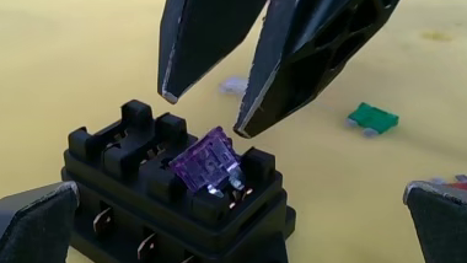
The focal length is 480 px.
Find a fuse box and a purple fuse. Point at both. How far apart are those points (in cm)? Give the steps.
Fuse box: pixel (178, 223), depth ~ 12.9 cm
Purple fuse: pixel (207, 164), depth ~ 13.1 cm
Offset in the image plane ~ 1.7 cm
Depth offset = 13.1 - 12.9 = 0.2 cm
Total distance = sqrt(offset in the image plane**2 + depth offset**2) = sqrt(1.7**2 + 0.2**2) = 1.7 cm
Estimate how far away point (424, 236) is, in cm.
9.8
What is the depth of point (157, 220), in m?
0.134
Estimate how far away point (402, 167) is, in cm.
18.8
